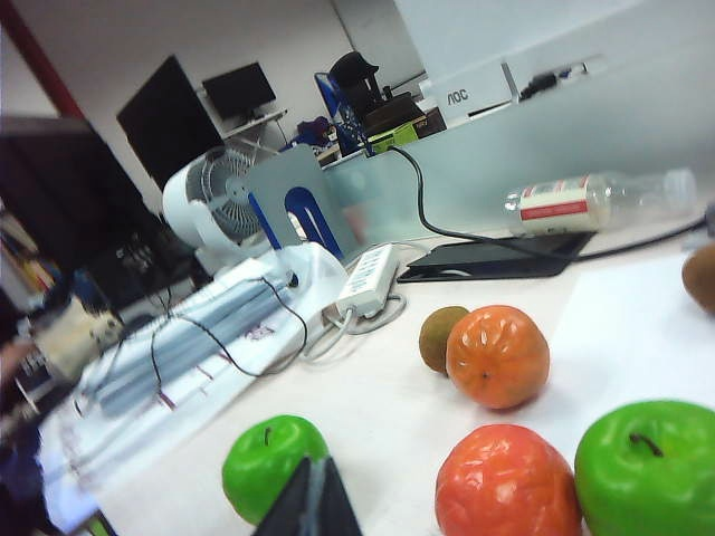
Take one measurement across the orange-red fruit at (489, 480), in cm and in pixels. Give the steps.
Actual span ≈ 7.0 cm
Edges: (437, 480), (572, 480)
Apparent span = 572 - 437 = 135 px
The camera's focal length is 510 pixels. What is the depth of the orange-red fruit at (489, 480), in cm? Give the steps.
Distance = focal length · actual span / apparent span = 510 · 7.0 / 135 = 26.4 cm
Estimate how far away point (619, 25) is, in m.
0.64
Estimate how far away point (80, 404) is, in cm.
71.5
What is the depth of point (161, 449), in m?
0.60
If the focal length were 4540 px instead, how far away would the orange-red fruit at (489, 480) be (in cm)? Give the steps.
Distance = focal length · actual span / apparent span = 4540 · 7.0 / 135 = 235.4 cm
